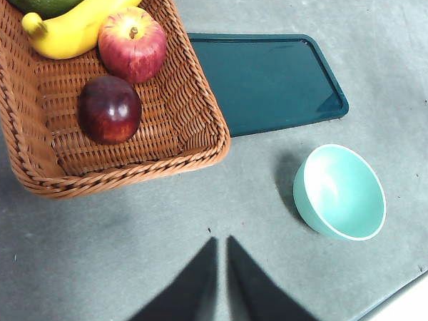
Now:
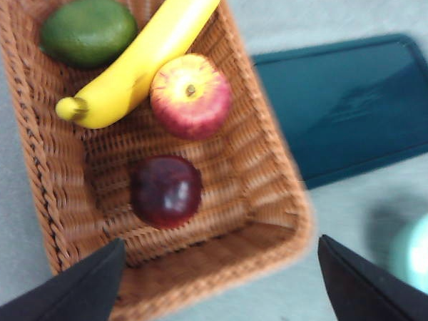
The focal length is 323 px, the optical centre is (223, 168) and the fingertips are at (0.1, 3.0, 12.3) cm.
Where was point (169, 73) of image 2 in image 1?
[116, 16]
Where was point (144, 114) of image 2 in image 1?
[92, 62]
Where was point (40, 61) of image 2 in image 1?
[2, 2]
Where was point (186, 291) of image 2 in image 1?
[127, 175]
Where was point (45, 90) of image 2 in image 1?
[6, 23]
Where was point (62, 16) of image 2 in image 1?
out of view
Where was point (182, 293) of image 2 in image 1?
[124, 175]
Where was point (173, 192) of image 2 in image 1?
[117, 101]
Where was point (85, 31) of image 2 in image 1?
out of view
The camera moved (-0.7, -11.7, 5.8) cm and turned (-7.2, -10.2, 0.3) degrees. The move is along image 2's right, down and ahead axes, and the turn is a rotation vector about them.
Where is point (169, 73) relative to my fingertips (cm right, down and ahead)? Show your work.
In image 1: (116, 16)
Lens distortion: small
Corrected for the turn = (116, 16) rotated by (7.2, 10.2, -0.3) degrees = (171, -28)
Shift in y = -28 − 73 = -101 px
Pixels from centre = -28 − 168 = -196 px
Depth = (focal length × move down − pixels from centre × move ahead) / shift = (323 × (-11.7) − (-196) × 5.8) / (-101) = (-3779.1 − (-1136.8)) / (-101) = -2642.3 / (-101) = 26.2 cm
Right of the camera = (x − centre x) × depth / focal length = (169 − 223) × 26.2 / 323 = -4.4 cm
Down from the camera = (y − centre y) × depth / focal length = (73 − 168) × 26.2 / 323 = -7.7 cm
From the fingertips = (right, down, depth) − fingertips = (-4.4, -7.7, 26.2) − (0.1, 3.0, 12.3) = (-4.5, -10.7, 13.9) cm
If I closed now, would that point be between the fingertips? no
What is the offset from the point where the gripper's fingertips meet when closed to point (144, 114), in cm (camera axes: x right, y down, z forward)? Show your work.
In image 1: (92, 62)
Lens distortion: small
Corrected for the turn = (92, 62) rotated by (7.2, 10.2, -0.3) degrees = (150, 23)
Shift in y = 23 − 114 = -91 px
Pixels from centre = 23 − 168 = -145 px
Depth = (focal length × move down − pixels from centre × move ahead) / shift = (323 × (-11.7) − (-145) × 5.8) / (-91) = (-3779.1 − (-841)) / (-91) = -2938.1 / (-91) = 32.3 cm
Right of the camera = (x − centre x) × depth / focal length = (144 − 223) × 32.3 / 323 = -7.9 cm
Down from the camera = (y − centre y) × depth / focal length = (114 − 168) × 32.3 / 323 = -5.4 cm
From the fingertips = (right, down, depth) − fingertips = (-7.9, -5.4, 32.3) − (0.1, 3.0, 12.3) = (-8.0, -8.4, 20.0) cm
If I closed now, would that point be between the fingertips? no
